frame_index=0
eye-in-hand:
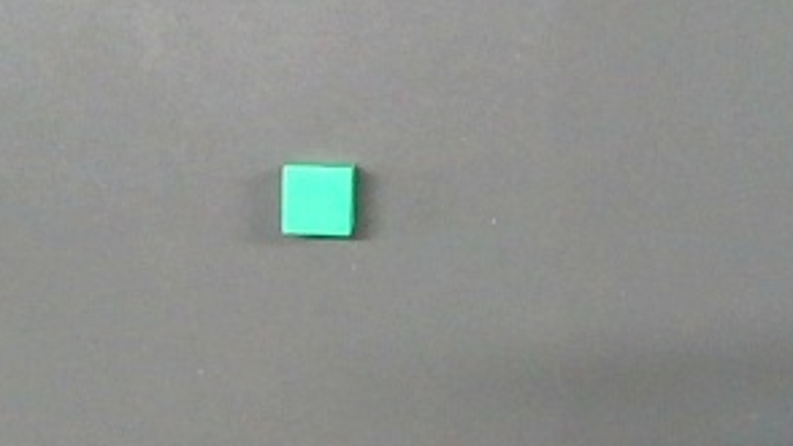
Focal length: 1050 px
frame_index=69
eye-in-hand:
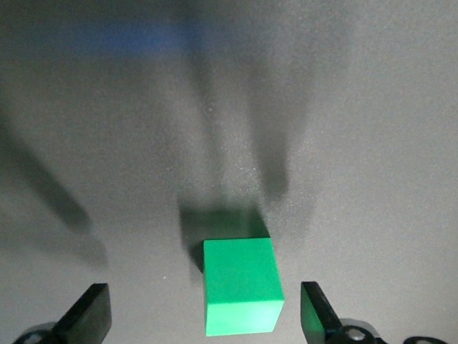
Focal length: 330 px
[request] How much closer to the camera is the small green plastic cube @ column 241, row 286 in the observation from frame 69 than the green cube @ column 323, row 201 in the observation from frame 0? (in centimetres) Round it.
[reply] 39 cm
